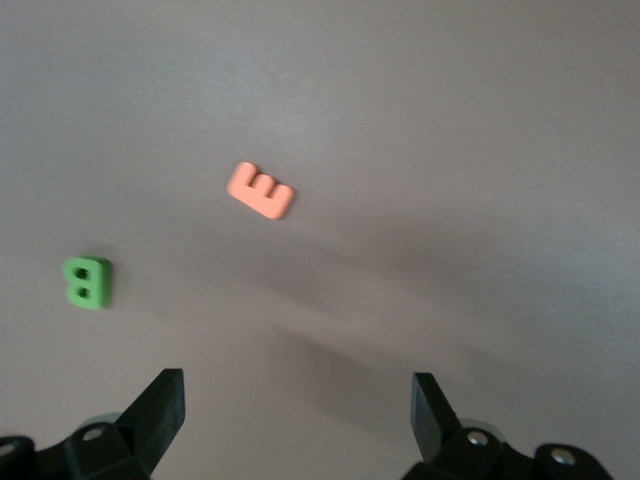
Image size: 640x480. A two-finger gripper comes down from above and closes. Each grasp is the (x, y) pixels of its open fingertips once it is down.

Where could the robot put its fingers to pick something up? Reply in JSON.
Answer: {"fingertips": [[245, 224], [281, 157]]}

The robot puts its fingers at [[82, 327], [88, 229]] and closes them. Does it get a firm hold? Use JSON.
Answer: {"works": true}

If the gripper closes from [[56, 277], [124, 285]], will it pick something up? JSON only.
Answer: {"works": true}

